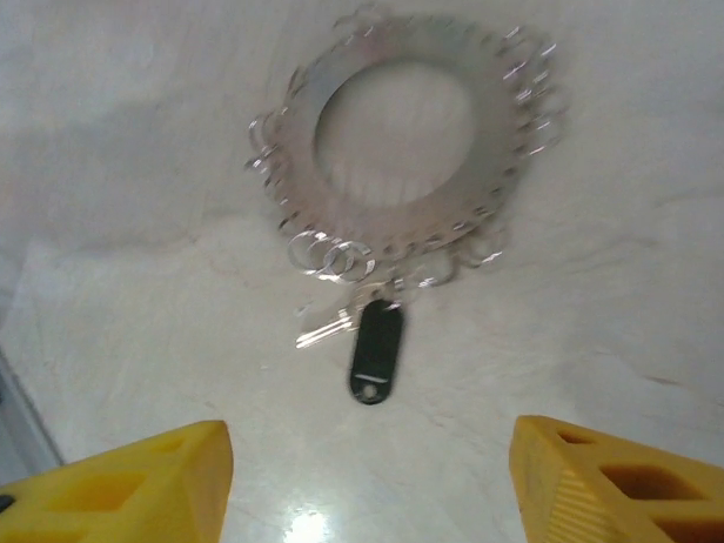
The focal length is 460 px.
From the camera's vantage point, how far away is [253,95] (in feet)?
0.95

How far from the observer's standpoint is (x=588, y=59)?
0.702 feet

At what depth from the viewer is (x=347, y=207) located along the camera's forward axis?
24.3 centimetres

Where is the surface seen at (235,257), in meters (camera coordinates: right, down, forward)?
(-0.072, -0.008, 0.264)

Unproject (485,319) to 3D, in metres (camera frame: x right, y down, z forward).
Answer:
(0.054, 0.021, 0.202)

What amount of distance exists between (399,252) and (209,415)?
0.13m

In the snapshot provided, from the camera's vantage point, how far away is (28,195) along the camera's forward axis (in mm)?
356

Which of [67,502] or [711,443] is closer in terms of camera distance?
[67,502]

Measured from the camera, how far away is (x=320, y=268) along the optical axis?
240 mm

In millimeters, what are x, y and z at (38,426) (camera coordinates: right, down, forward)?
(-204, 98, 289)

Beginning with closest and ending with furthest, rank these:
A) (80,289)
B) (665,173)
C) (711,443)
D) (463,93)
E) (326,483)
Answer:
1. (711,443)
2. (665,173)
3. (326,483)
4. (463,93)
5. (80,289)

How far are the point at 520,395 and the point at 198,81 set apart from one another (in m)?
0.28

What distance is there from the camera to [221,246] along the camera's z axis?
26.9cm

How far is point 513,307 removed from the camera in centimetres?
19.9

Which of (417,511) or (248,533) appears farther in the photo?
(248,533)

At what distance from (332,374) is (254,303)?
0.199ft

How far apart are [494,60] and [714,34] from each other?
9.1 centimetres

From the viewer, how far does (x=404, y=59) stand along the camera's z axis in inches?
9.97

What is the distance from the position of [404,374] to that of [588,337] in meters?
0.08

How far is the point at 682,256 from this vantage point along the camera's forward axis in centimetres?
18.0

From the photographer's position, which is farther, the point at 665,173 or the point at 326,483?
the point at 326,483

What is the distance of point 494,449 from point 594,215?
107 millimetres

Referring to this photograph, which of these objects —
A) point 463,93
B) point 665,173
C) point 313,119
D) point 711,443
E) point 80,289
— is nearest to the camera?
point 711,443
